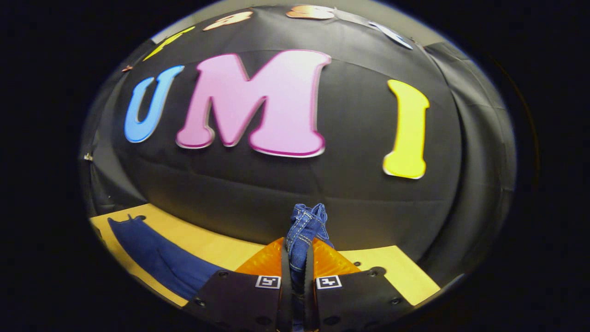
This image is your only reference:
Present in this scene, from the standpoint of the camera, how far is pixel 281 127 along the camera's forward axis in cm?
36.0

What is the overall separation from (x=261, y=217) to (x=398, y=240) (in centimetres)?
59.4

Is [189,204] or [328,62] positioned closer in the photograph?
[328,62]

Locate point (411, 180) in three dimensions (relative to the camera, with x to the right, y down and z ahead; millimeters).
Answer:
(401, 43, 396)

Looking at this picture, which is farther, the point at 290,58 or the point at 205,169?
the point at 205,169

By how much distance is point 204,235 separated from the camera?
465mm

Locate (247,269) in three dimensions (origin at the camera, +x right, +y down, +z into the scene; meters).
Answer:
(-0.035, 0.081, 0.078)

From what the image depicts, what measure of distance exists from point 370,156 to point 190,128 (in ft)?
1.818

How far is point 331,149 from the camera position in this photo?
0.376 meters

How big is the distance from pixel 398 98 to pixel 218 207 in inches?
28.70

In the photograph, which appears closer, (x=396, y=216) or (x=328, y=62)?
(x=328, y=62)

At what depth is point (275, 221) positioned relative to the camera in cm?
44.9

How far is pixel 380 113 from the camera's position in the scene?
1.141ft

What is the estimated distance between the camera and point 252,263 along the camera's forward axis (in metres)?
0.087

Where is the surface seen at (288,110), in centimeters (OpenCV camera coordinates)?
(-1.9, -17.0, 34.7)

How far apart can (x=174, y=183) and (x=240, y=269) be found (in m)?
0.557

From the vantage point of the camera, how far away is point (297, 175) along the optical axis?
400mm

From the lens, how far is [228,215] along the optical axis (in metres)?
0.453

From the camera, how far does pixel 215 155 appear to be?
0.388m

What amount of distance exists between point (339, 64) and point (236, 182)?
0.514m
